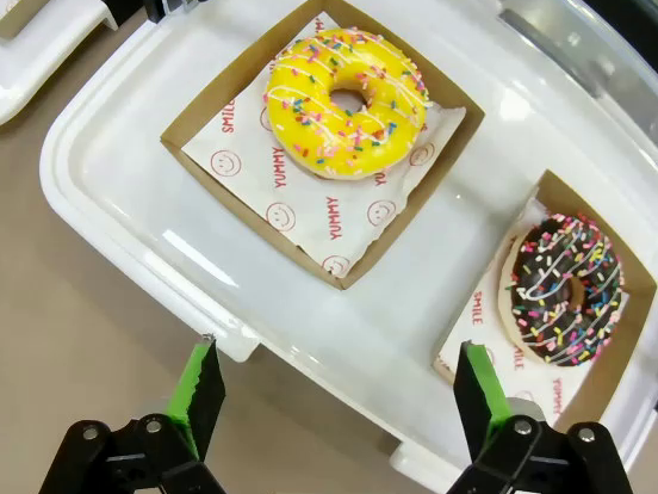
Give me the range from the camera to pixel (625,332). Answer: 25.2 centimeters
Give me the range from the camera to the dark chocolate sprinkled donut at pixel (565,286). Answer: 22.8 centimeters
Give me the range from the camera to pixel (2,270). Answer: 22.7 centimeters
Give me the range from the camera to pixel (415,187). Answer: 24.9 centimeters
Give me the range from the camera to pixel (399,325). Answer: 25.1 centimeters
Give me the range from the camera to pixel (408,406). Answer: 24.2 centimeters
